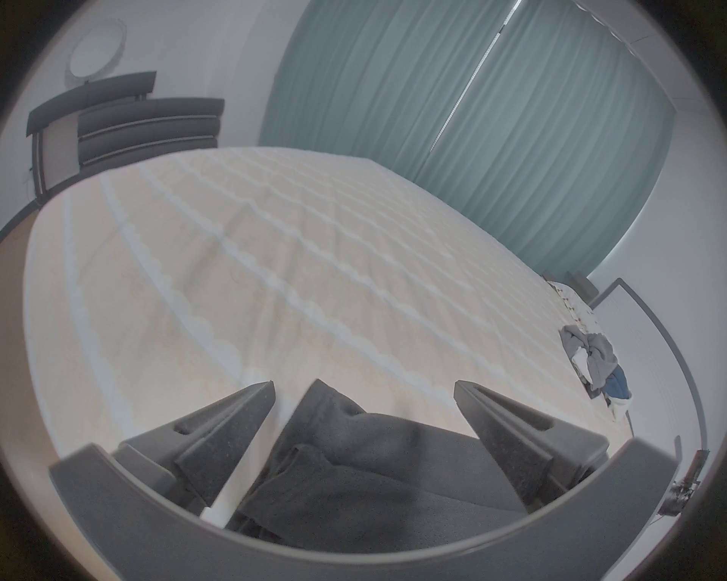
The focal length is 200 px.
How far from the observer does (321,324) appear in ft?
0.534

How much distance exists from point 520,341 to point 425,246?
0.847ft

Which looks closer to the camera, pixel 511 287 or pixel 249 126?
pixel 511 287

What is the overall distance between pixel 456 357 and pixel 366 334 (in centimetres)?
10.9

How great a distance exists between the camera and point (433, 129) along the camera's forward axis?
107.9 centimetres

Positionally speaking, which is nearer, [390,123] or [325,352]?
[325,352]

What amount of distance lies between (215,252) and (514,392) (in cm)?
38.2

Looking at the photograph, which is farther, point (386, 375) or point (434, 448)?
point (386, 375)

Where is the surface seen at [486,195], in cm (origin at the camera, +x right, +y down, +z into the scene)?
(89.5, -68.6, 118.6)

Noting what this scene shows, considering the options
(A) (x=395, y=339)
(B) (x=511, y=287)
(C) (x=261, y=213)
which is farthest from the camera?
(B) (x=511, y=287)

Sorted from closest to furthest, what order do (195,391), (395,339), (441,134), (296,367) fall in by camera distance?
(195,391) < (296,367) < (395,339) < (441,134)

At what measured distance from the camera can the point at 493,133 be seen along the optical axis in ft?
3.084

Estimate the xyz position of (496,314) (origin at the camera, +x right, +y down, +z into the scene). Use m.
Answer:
(0.244, 0.043, 0.314)

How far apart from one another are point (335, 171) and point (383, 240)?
371mm

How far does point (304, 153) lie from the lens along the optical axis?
1.948ft

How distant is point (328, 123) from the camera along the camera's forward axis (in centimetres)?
128.5

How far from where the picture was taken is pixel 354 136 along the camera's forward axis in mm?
1289

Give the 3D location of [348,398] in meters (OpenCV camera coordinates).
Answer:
(-0.010, 0.075, 0.126)

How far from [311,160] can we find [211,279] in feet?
1.889

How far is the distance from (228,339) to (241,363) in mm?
20

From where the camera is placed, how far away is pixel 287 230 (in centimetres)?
23.2

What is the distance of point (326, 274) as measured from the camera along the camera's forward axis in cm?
20.8

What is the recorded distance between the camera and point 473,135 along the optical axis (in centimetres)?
100.5
